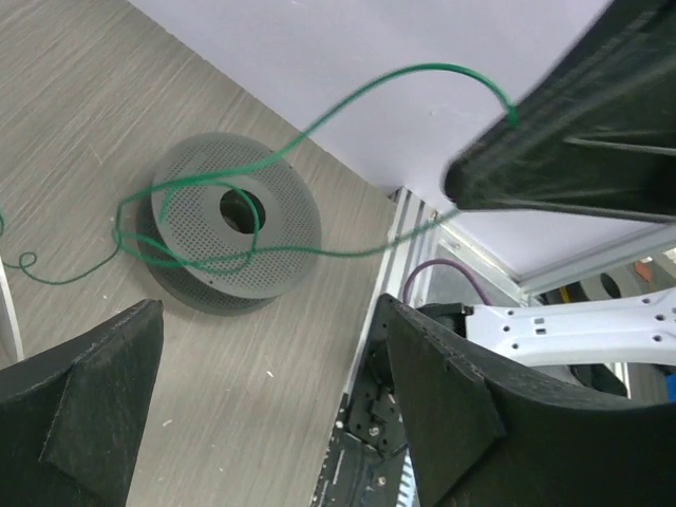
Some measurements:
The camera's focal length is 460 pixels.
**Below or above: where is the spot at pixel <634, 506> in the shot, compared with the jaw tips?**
below

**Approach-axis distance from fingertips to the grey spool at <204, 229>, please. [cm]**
23.5

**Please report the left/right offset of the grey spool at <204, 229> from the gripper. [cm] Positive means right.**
-7.5

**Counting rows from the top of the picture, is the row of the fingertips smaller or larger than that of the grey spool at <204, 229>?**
larger

